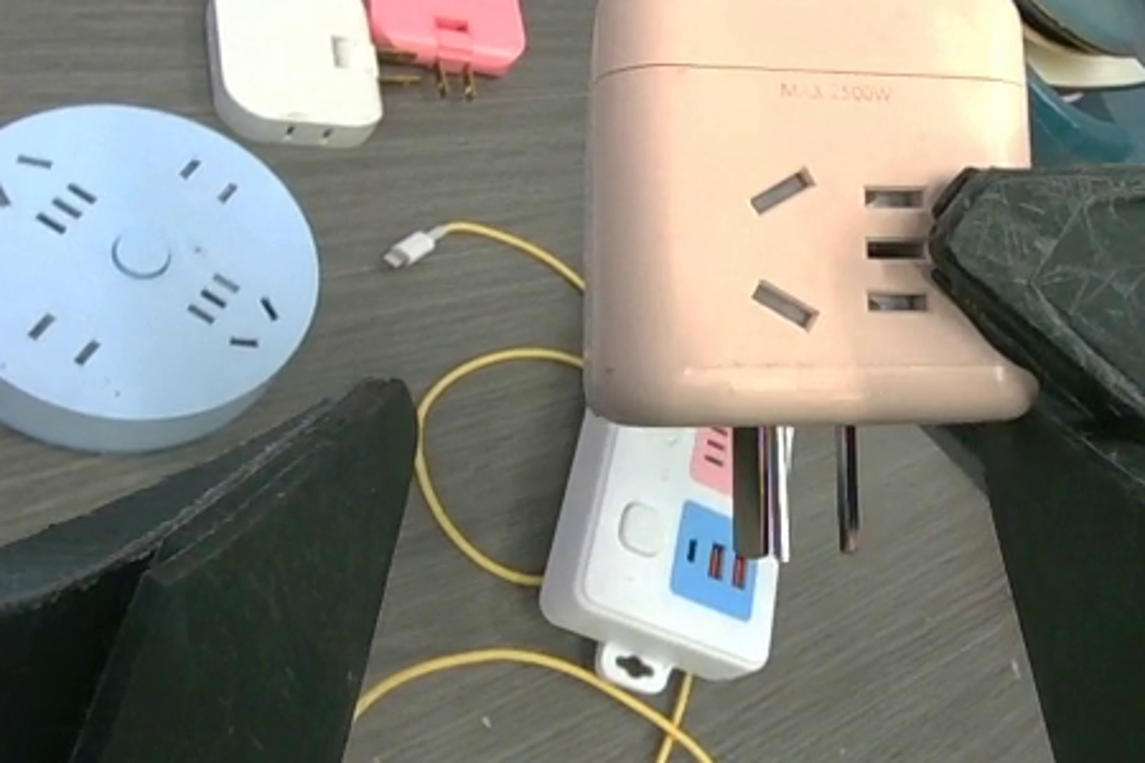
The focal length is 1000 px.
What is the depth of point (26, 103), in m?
0.31
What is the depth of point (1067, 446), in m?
0.12
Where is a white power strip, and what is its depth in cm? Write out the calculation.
Location: (667, 578)
Edges: (553, 541), (777, 577)
Apparent size = sqrt((777 - 553)**2 + (577 - 541)**2) = 227 px
Physical size ~ 8.1 cm
Depth = focal length * physical size / apparent size = 1000 * 8.1 / 227 = 35.7 cm
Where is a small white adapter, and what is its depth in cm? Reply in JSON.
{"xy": [291, 57], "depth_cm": 35.4}
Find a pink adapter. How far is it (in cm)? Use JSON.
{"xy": [444, 1], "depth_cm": 40.5}
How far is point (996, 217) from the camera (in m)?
0.11
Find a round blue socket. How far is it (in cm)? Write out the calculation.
Location: (108, 273)
Edges: (120, 105), (120, 451)
Apparent size = 451 - 105 = 346 px
Physical size ~ 10.3 cm
Depth = focal length * physical size / apparent size = 1000 * 10.3 / 346 = 29.8 cm
